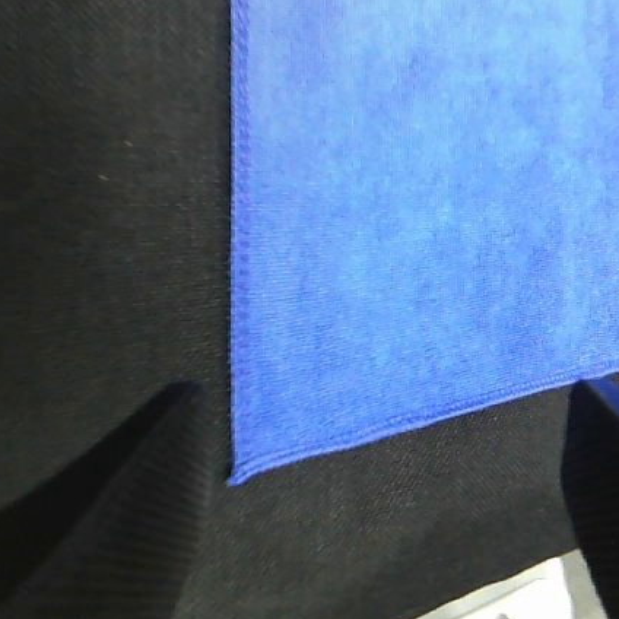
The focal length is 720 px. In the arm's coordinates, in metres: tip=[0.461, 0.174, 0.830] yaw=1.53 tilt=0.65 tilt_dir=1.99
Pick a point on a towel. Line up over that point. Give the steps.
Towel: at (507, 174)
Spot straight below the gripper: (178, 325)
Gap right in the picture ≈ 0.129 m
Gap up in the picture ≈ 0.044 m
Picture right, in the arm's axes = (cos(yaw), sin(yaw)) = (cos(1.53), sin(1.53)) = (0.041, 0.999)
Picture up, in the arm's axes = (-sin(yaw), cos(yaw)) = (-0.999, 0.041)
Move = gap right × picture right + gap up × picture up = 0.129 × (0.041, 0.999) + 0.044 × (-0.999, 0.041) = (-0.039, 0.131) m
New position = tip + move = (0.461, 0.174) + (-0.039, 0.131) = (0.422, 0.305) m
Distance to move = √((-0.039)² + 0.131²) = 0.137 m
Lined up to begin with (within 0.02 m)? 0.137 ≥ 0.02, so no
